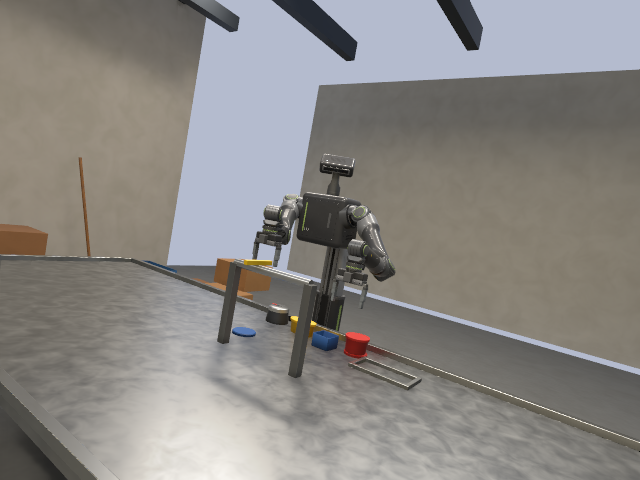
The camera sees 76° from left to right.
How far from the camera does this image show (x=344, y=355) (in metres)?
1.501

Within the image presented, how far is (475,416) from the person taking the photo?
116.9 centimetres

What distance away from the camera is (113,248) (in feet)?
19.824

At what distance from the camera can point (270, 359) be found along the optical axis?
1.328 meters

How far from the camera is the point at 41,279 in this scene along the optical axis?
1.798 m

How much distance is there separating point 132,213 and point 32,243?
1974 millimetres

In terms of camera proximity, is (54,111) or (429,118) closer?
(54,111)

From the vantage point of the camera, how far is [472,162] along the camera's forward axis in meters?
7.494

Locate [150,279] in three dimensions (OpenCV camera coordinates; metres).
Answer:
(-0.903, 0.210, 2.182)

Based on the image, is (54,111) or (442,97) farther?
(442,97)

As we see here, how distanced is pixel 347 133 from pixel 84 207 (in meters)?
5.734

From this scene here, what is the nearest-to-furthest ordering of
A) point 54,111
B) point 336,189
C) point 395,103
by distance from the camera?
point 336,189 → point 54,111 → point 395,103

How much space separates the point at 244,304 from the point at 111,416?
115.9 cm

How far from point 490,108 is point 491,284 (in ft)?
10.343

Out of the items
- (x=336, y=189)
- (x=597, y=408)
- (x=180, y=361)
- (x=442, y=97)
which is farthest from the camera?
(x=442, y=97)

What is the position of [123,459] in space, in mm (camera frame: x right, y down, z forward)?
(-345, 386, 720)

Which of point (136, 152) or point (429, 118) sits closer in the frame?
point (136, 152)

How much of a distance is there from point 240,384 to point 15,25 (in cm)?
558.4

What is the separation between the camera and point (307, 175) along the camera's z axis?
31.526 ft

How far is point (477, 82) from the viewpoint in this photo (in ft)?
24.695

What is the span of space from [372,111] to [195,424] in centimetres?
857.1

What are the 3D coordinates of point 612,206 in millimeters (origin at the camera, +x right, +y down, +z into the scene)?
(4480, -513, 6275)

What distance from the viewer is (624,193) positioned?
620.0 centimetres
